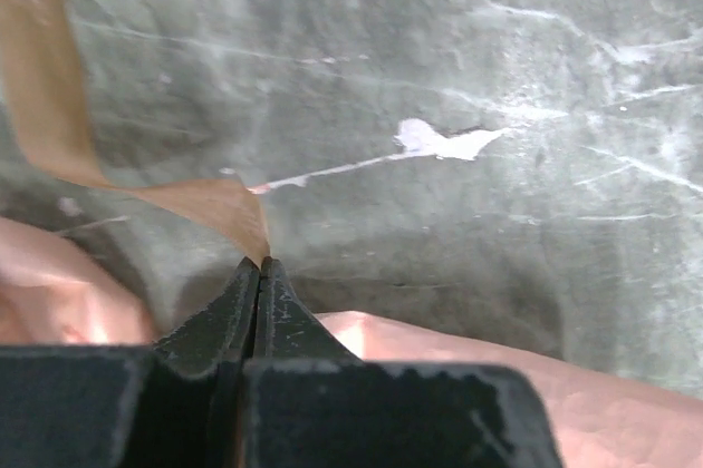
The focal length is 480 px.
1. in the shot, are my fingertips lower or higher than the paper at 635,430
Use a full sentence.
The fingertips are higher in the shot.
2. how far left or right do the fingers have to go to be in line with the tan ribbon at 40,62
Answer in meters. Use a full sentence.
To line the gripper up with the tan ribbon at 40,62, it needs to move 0.075 meters to the left.
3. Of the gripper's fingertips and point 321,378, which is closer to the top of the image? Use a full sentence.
The gripper's fingertips are nearer the top of the image than point 321,378.
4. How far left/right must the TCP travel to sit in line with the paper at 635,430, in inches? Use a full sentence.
To line the gripper up with the paper at 635,430, it needs to move 4.8 inches to the right.
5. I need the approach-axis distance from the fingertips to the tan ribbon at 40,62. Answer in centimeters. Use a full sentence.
Measured along the approach axis, the fingertips are short of the tan ribbon at 40,62 by 5.7 centimeters.
